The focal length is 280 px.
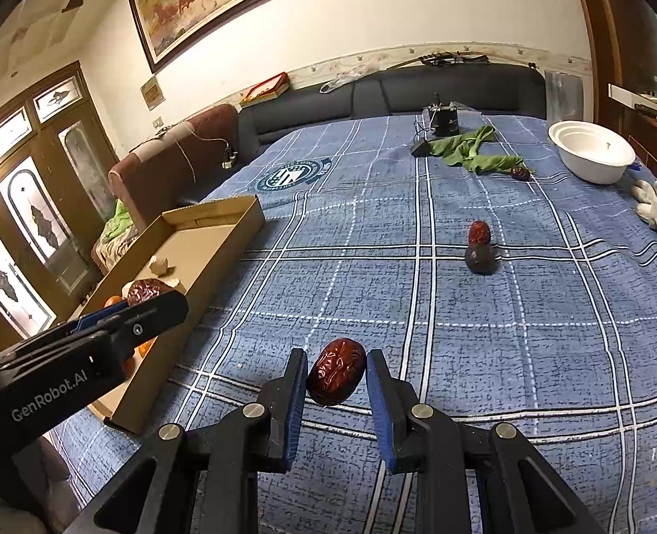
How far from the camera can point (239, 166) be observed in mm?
1558

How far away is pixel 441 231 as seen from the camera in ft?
0.831

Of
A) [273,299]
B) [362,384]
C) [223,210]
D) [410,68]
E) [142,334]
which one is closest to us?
[142,334]

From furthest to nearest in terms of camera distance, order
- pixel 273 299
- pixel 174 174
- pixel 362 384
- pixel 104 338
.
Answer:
pixel 174 174
pixel 273 299
pixel 362 384
pixel 104 338

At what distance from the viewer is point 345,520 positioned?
0.326ft

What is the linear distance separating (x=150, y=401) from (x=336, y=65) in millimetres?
1720

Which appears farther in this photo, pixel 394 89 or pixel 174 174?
pixel 174 174

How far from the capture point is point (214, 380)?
0.627ft

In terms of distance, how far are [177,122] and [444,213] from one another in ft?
8.503

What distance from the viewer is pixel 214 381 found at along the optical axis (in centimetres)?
19.0

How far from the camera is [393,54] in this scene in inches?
45.62

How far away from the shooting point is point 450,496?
41 millimetres

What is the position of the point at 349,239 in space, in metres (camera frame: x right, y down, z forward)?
(0.021, -0.028, 0.282)

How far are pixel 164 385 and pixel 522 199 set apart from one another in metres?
0.396

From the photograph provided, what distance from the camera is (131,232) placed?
1740 mm

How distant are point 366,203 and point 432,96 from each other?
3.608 feet

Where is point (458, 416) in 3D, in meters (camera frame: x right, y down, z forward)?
(0.073, 0.082, 0.129)

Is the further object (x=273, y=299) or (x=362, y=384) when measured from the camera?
(x=273, y=299)

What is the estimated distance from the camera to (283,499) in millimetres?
114

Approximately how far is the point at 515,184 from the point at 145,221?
162.3 centimetres

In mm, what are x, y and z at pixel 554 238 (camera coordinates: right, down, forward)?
(216, -31, 203)

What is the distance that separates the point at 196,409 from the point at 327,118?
1.443 meters
